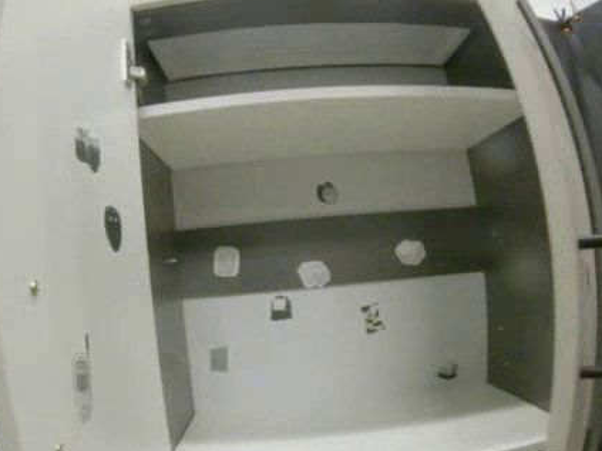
From where the camera sits, does point (508, 83) lie nearer than point (261, 184)? (yes/no)

Yes.

Which one is closer to the lens, point (165, 373) or point (219, 168), in this image?

point (165, 373)

Give the depth of point (420, 137) relative to the camera. In centimeters, please. Roughly is fine. Just the number.

65

So how far is point (278, 20) from point (261, 184) (centimeters)? Roughly is fine. Just the number.

29

Please estimate how far point (508, 83) lies from point (219, 168). In centimeters, please. Roughly is fine. Just the number.

45

If I'm looking through this camera, how far away is point (463, 36) (centimeters)? Roughly is fine. Just the number.

61

distance from camera to point (278, 20) (centimeters)? Roughly is fine. Just the number.

54

